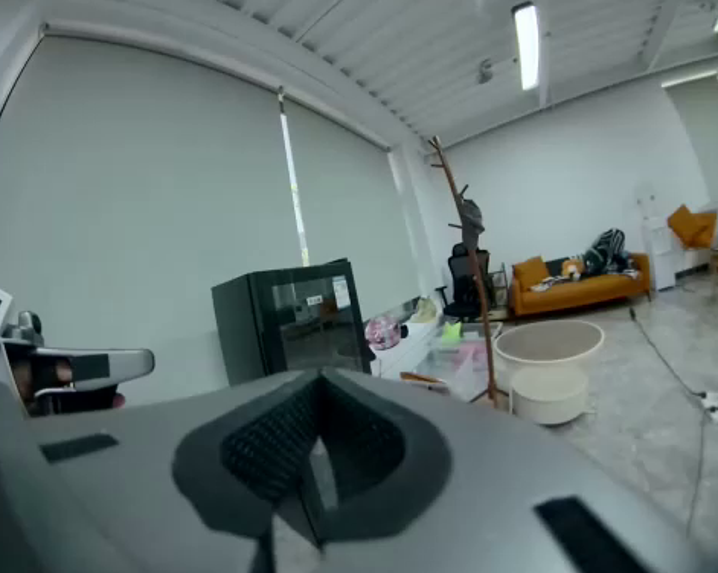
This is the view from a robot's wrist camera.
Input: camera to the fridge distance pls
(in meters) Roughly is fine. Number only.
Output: 0.61
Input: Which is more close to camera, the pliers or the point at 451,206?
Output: Not in frame
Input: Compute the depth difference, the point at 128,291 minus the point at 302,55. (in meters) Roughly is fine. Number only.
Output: -0.59
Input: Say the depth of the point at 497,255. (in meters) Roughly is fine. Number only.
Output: 3.09
